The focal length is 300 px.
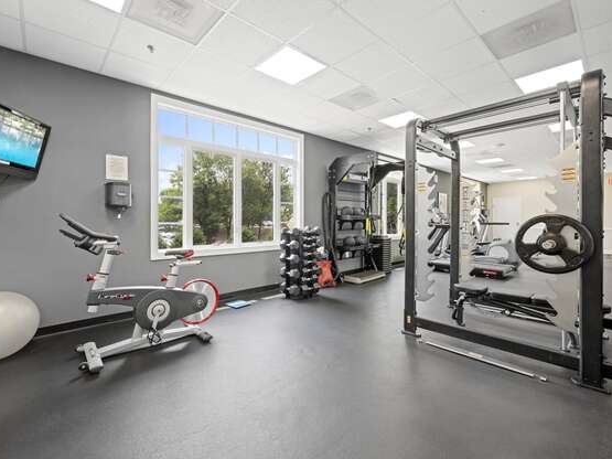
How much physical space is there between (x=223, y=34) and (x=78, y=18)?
1248 millimetres

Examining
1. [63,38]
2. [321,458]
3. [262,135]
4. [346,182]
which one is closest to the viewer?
[321,458]

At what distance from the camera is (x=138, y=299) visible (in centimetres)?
275

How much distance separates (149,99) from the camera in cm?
395

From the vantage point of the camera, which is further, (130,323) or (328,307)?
(328,307)

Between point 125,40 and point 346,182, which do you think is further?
point 346,182

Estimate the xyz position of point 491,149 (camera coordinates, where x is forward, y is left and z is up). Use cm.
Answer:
(743, -448, 194)

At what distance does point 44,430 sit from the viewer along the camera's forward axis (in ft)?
5.73

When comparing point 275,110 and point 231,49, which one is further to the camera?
point 275,110

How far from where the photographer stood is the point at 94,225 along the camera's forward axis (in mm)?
3494

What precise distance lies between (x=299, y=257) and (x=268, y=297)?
2.73 ft

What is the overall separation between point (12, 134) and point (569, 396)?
513 centimetres

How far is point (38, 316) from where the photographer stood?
2.80 metres

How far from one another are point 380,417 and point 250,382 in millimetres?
1005

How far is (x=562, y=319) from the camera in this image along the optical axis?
2.44 meters

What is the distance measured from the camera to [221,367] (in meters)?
2.57

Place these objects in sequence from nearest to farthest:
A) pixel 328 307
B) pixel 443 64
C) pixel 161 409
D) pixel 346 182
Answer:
pixel 161 409
pixel 443 64
pixel 328 307
pixel 346 182

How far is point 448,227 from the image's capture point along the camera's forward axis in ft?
16.1

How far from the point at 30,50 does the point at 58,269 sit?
91.7 inches

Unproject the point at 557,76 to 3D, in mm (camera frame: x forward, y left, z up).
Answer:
(3785, -3081, 1878)

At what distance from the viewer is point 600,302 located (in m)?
2.26

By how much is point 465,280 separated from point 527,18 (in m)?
3.20

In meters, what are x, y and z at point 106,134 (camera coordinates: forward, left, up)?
(3.59, 2.46, 1.17)
